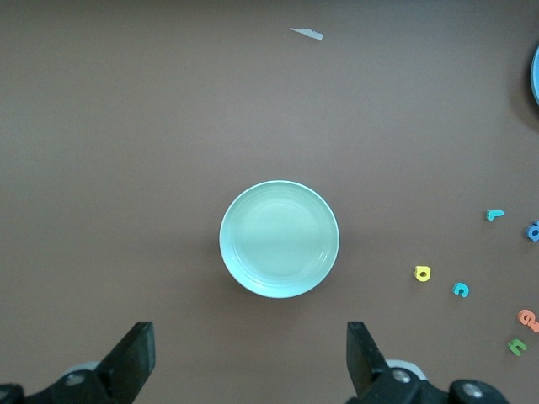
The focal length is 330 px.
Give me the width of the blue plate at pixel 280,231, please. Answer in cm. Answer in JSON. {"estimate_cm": 19.7}
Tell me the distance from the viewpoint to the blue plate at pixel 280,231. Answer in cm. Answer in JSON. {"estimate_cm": 56.0}
